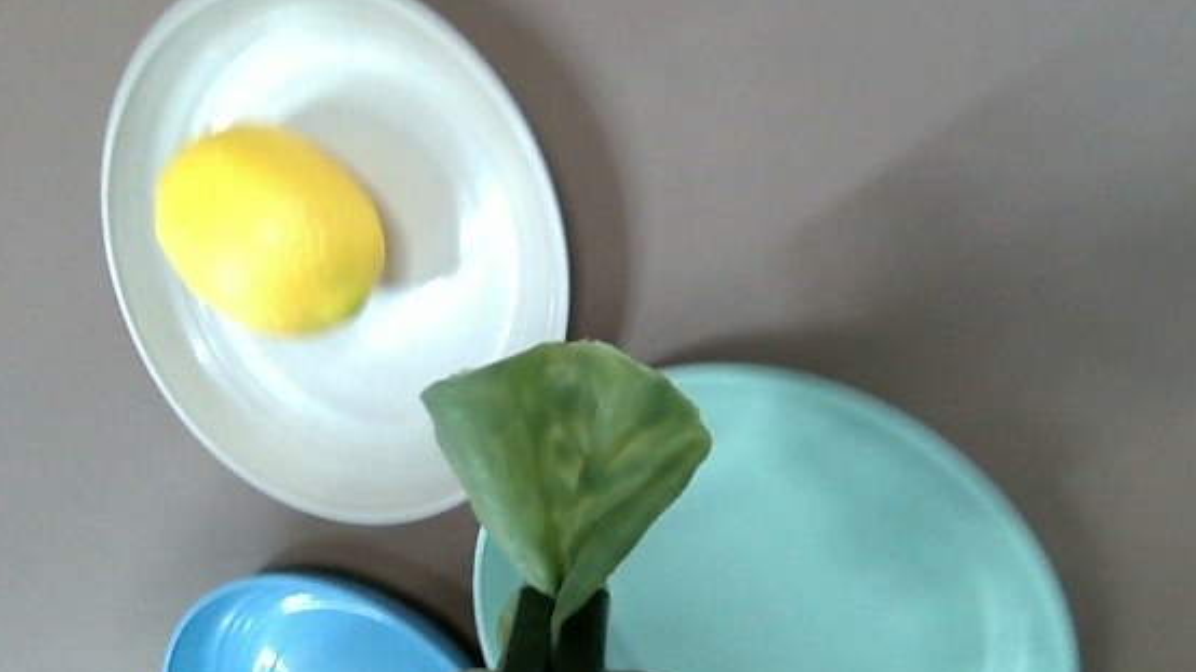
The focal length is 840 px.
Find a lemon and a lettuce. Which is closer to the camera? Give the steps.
Lemon: at (268, 230), depth ≈ 25.8 cm
Lettuce: at (564, 450), depth ≈ 14.7 cm
Depths: 14.7 < 25.8
Closer to the camera: lettuce
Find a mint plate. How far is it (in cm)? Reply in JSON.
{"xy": [873, 582], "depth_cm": 27.5}
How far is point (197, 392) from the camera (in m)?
0.340
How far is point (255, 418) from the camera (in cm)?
34.2
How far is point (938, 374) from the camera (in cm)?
25.8
